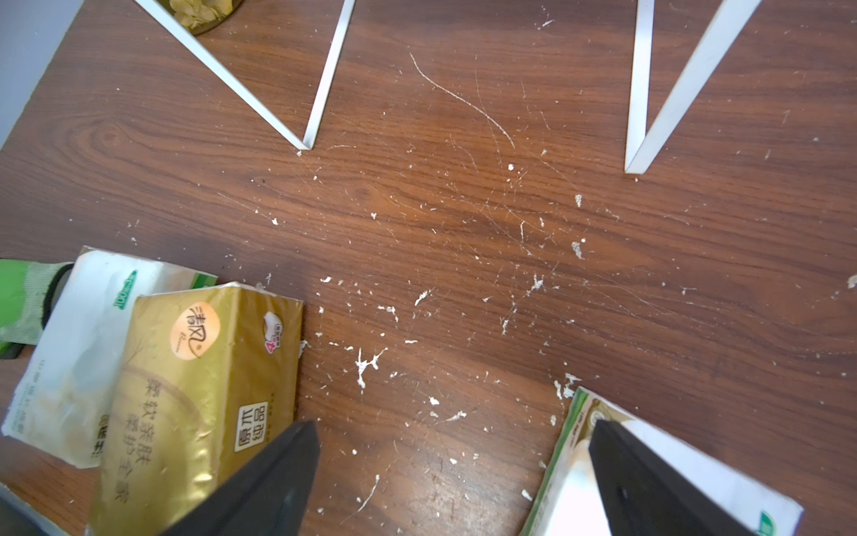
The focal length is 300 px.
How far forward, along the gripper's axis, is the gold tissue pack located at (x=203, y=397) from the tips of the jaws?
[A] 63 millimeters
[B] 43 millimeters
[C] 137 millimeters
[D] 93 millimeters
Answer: [A]
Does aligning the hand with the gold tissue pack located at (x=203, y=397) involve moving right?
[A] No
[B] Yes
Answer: [A]
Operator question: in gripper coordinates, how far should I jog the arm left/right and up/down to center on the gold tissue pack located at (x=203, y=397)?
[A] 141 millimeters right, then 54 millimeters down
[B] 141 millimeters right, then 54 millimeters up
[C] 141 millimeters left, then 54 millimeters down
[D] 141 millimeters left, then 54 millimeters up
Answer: [C]
